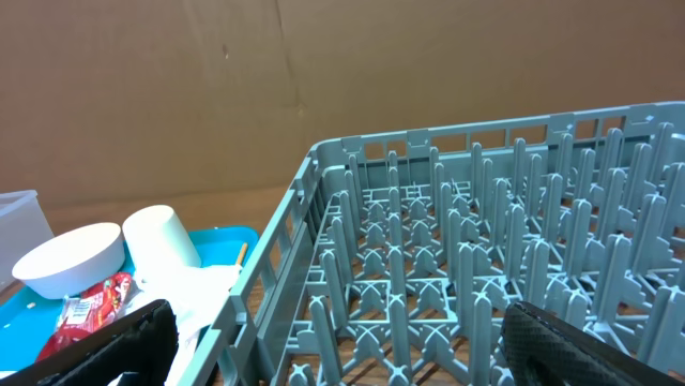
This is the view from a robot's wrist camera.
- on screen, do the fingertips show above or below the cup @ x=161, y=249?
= Below
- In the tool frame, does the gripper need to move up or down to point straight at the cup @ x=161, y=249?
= down
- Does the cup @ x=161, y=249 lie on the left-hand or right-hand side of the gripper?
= left
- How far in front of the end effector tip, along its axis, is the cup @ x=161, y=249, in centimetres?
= 26.1
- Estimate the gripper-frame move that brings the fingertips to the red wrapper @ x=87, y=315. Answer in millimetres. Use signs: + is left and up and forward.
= (269, -199, 203)
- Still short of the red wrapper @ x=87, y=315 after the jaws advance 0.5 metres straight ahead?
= No
